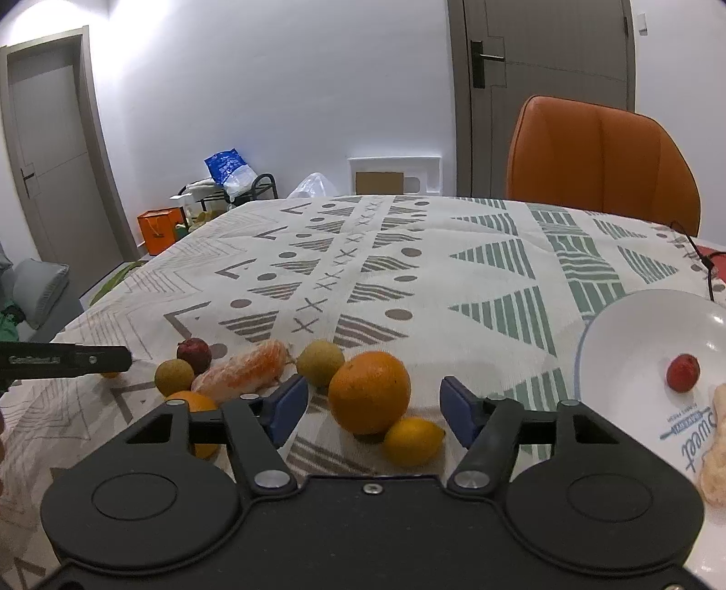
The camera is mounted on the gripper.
Q1. Give me the depth of the spot at (659, 370). In centimetres, please.
A1. 14.9 cm from the camera.

Q2. Give me the depth of the spot at (90, 222). In centimetres, please.
A2. 190.2 cm from the camera.

Q3. Give me the depth of the spot at (404, 250). In centimetres, please.
A3. 31.4 cm from the camera.

Q4. Give me the depth of the spot at (267, 64). In centimetres, please.
A4. 143.5 cm from the camera.

Q5. Give me the depth of the spot at (266, 376). In centimetres, please.
A5. 19.4 cm from the camera.

Q6. Give me the depth of the spot at (202, 266). In centimetres, please.
A6. 34.6 cm from the camera.

Q7. the spot at (167, 114) further than 100 cm from cam
Reply YES or NO.
A7. YES

